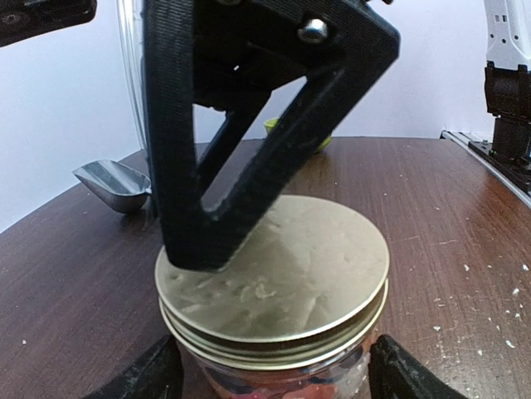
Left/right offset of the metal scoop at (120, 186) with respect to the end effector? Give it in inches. Around 7.4 inches to the left.
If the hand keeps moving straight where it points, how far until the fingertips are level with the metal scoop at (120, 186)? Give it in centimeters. Roughly 22.4 centimeters.
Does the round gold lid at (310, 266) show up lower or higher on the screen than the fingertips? The round gold lid at (310, 266) is higher in the picture.
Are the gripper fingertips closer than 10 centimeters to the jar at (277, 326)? Yep.
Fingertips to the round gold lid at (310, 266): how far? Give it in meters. Approximately 0.040 meters.
